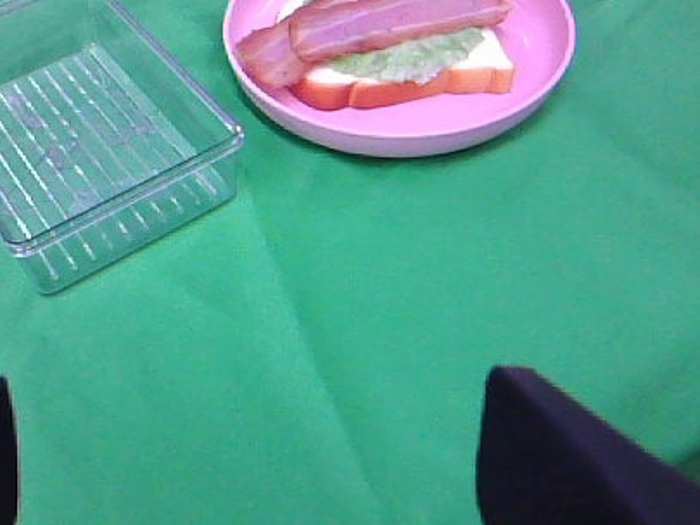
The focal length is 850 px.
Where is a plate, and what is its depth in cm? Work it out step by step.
Location: (536, 33)
Endpoints: (223, 39), (574, 39)
Size in pixels = 574 - 223 = 351 px
Physical size ≈ 20.8 cm
Distance from the camera = focal length × physical size / size in pixels = 850 × 20.8 / 351 = 50.4 cm
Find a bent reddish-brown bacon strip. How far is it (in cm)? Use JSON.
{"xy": [448, 4], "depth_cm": 52.8}
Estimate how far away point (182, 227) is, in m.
0.467
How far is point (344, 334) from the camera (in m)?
0.417
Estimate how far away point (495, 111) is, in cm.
50.3
